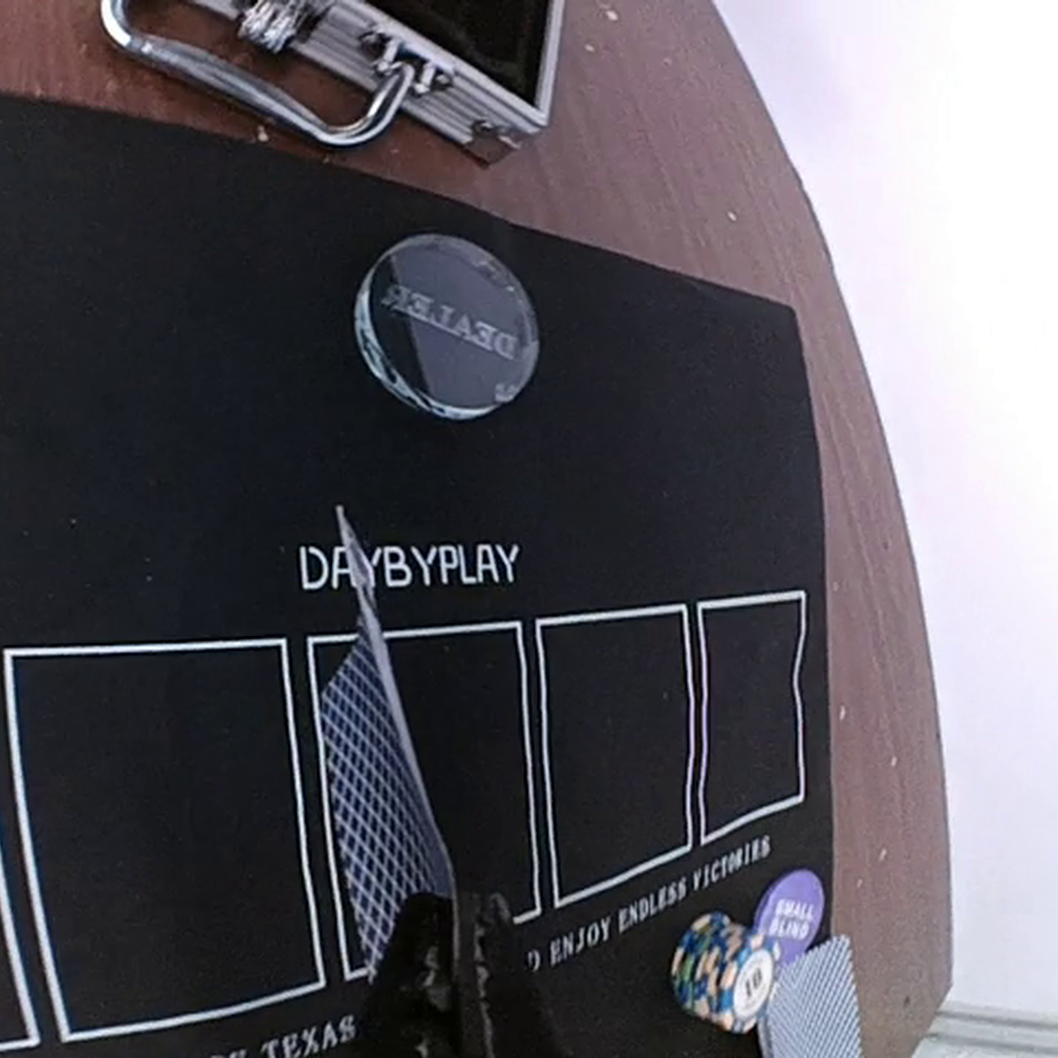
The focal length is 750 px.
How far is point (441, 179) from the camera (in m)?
0.251
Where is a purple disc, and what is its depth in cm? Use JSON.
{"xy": [794, 904], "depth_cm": 28.6}
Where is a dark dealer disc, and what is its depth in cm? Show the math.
Location: (446, 320)
Endpoints: (379, 260), (514, 395)
Size in the image = √((514 − 379)² + (395 − 260)²) = 191 px
Physical size ≈ 5.9 cm
Depth = focal length × physical size ÷ size in the image = 750 × 5.9 ÷ 191 = 23.2 cm
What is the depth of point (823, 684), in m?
0.315
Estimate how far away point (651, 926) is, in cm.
24.2
